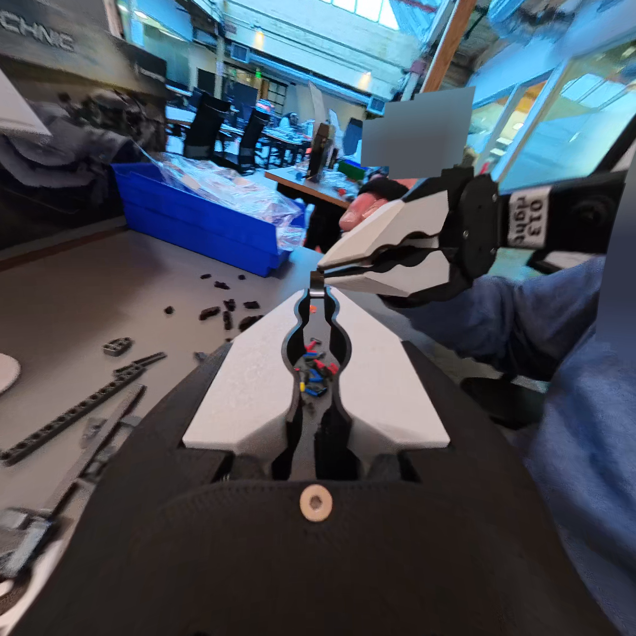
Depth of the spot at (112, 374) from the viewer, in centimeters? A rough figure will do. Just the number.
25
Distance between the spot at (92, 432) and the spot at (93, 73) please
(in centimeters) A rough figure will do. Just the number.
49
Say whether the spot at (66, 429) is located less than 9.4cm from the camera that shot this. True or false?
False.
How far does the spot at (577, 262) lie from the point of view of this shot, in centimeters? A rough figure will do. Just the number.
51
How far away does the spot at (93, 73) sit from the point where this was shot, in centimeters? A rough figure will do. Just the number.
38
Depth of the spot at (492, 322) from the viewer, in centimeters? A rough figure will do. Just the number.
38
